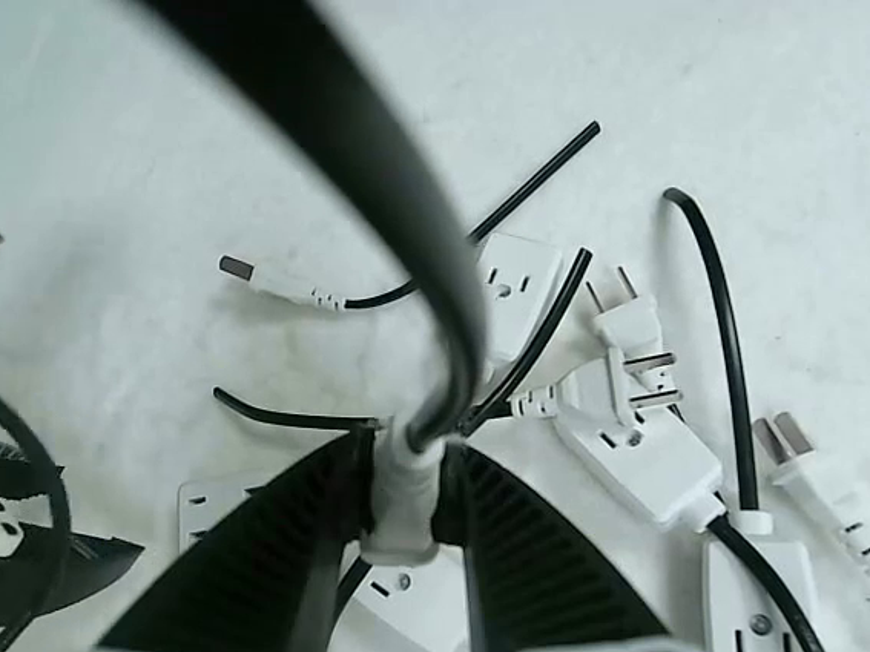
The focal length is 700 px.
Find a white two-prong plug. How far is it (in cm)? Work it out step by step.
Pixel: (399, 514)
Edge pixels: (372, 489), (438, 493)
Span in the image = √((438 − 372)² + (493 − 489)²) = 66 px
Real span ≈ 1.2 cm
Depth = focal length × real span / span in the image = 700 × 1.2 / 66 = 12.7 cm
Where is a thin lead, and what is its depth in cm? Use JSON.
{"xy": [263, 276], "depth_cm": 28.3}
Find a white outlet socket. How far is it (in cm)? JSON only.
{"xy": [411, 596], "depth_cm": 22.3}
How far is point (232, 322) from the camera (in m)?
0.30
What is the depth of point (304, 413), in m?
0.28
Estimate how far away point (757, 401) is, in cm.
23.5
